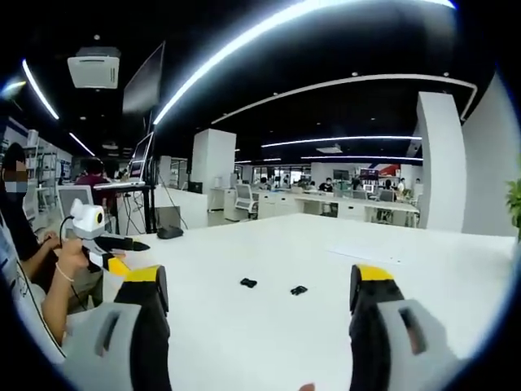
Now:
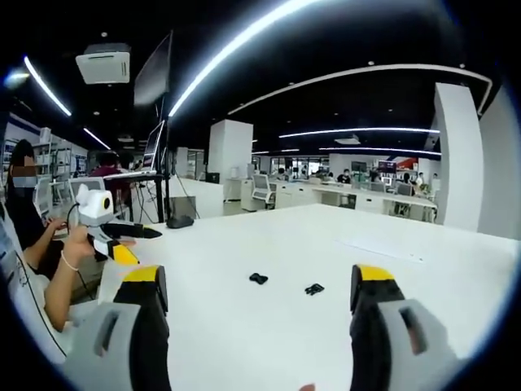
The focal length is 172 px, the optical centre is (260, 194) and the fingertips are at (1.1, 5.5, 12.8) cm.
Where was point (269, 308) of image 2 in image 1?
[259, 308]
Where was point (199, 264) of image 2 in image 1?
[192, 272]
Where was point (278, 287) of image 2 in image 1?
[266, 290]
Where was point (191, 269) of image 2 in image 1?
[185, 277]
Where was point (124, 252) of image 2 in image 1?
[118, 264]
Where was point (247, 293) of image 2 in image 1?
[238, 297]
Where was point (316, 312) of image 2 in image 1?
[302, 310]
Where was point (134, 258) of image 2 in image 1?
[127, 269]
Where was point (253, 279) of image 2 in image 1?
[243, 283]
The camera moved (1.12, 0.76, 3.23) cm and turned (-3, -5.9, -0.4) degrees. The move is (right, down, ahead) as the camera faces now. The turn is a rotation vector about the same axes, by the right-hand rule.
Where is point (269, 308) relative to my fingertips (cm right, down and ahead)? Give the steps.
Same point in image 1: (259, 308)
Lens distortion: too large to triangulate
Depth ≈ 21.2 cm
Right of the camera ≈ 1.3 cm
Down from the camera ≈ 16.7 cm
From the fingertips = (right, down, depth) - fingertips = (1.3, 16.7, 21.2) - (1.1, 5.5, 12.8) = (0.2, 11.2, 8.4) cm
Between the fingers? no
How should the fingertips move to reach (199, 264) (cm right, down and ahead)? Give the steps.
Same point in image 1: (192, 272)
Lens distortion: too large to triangulate
Depth ≈ 32.5 cm
Right of the camera ≈ -12.8 cm
Down from the camera ≈ 14.7 cm
From the fingertips = (right, down, depth) - fingertips = (-12.8, 14.7, 32.5) - (1.1, 5.5, 12.8) = (-13.9, 9.2, 19.7) cm
Between the fingers? no
